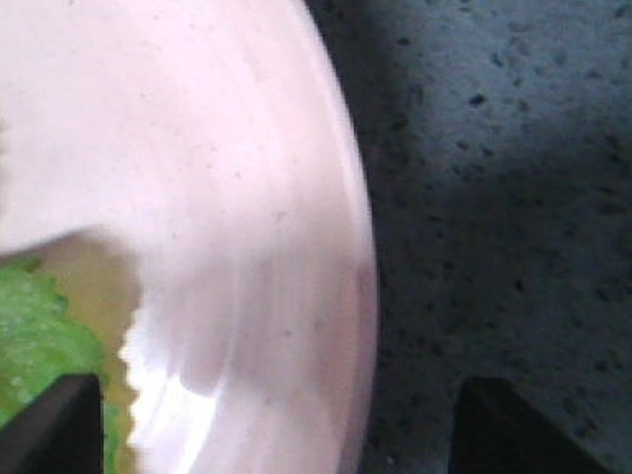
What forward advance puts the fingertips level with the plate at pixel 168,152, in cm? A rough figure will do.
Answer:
5
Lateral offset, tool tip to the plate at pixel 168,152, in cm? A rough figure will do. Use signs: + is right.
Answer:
-2
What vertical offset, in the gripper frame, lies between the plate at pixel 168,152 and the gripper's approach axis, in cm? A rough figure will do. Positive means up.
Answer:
3
